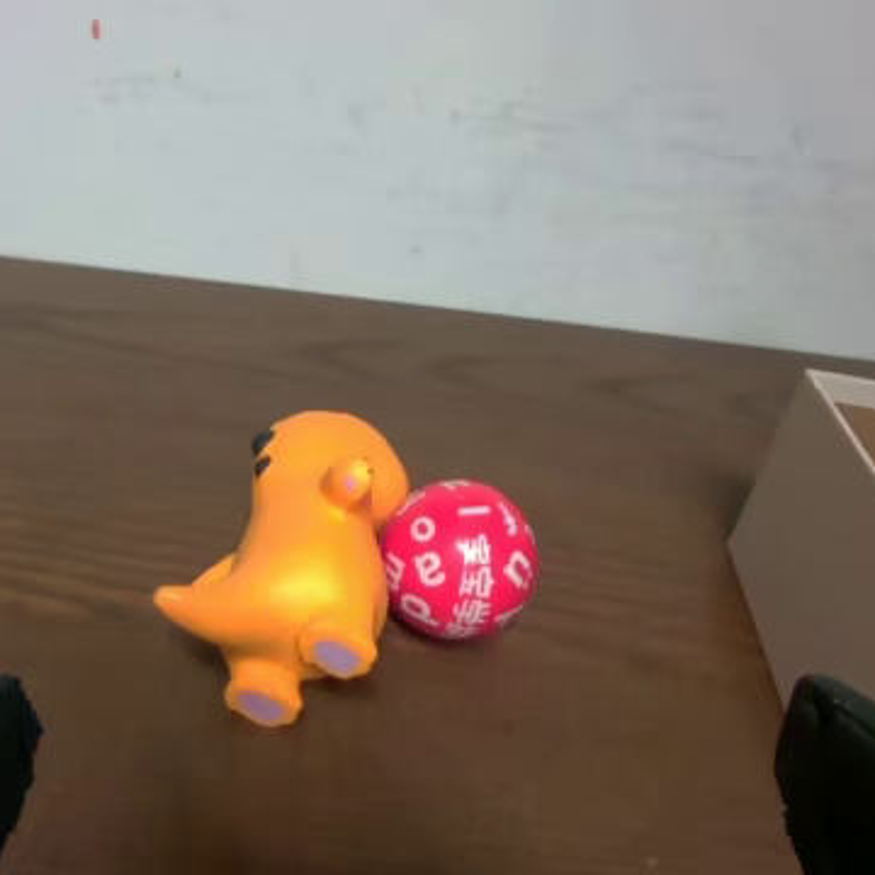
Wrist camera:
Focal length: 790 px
> Do you know how far the fingertips are from the red numbered ball? (in cm) Round it. Spell it out.
Twenty centimetres
> What's the spacing between the jaw tips and the orange dinosaur? (in cm) Round it. Spell it out.
Sixteen centimetres
